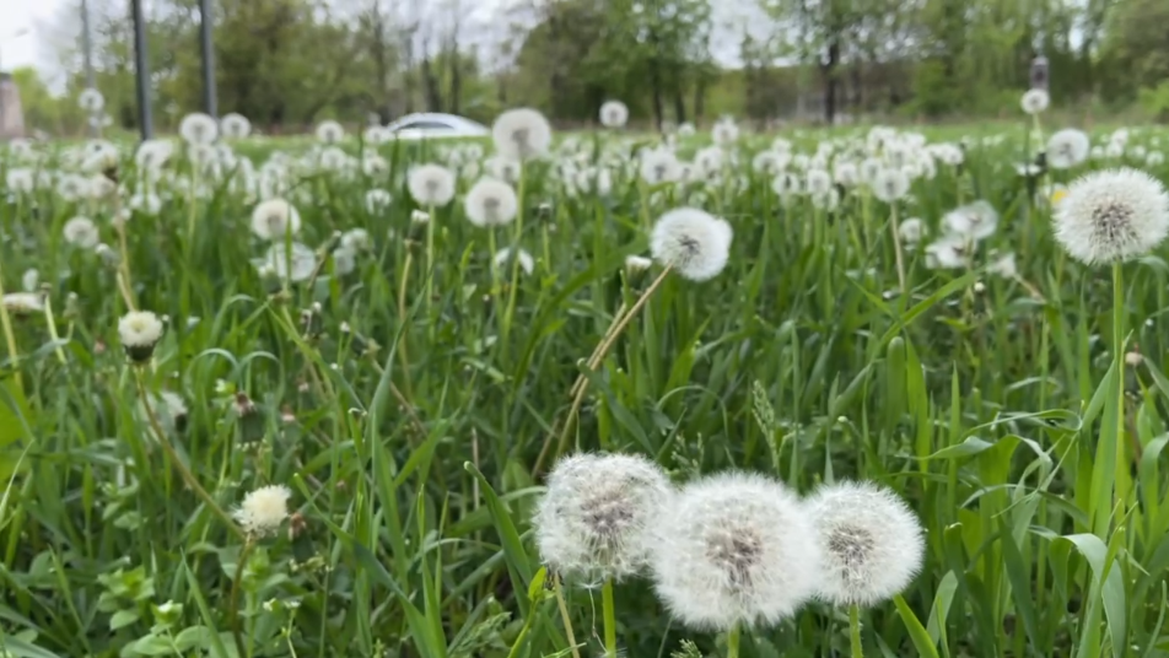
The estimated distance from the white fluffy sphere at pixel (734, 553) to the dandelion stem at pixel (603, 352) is 0.248 m.
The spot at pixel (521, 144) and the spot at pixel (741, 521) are 0.604 m apart.
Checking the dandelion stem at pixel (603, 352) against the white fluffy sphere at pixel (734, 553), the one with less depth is the white fluffy sphere.
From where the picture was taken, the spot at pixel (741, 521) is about 0.519 m away.
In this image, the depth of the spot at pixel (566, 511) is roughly 0.532 m.
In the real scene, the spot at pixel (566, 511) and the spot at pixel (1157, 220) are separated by 0.272 m, point to point.
